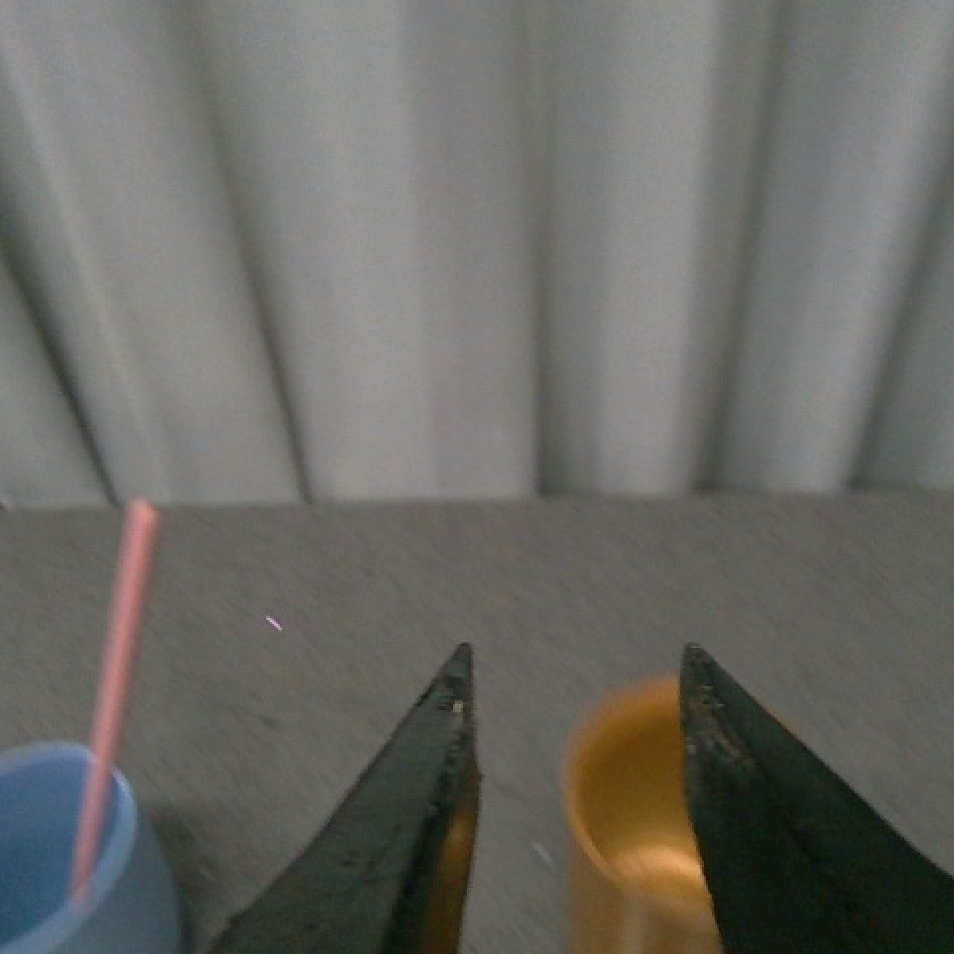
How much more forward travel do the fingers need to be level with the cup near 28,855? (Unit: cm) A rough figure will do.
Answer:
Roughly 11 centimetres.
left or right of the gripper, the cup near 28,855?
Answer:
Left.
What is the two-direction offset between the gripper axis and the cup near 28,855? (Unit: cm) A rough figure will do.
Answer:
18 centimetres left / 20 centimetres down.
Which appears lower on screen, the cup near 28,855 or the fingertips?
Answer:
The cup near 28,855.
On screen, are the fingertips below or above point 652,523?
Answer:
Below.
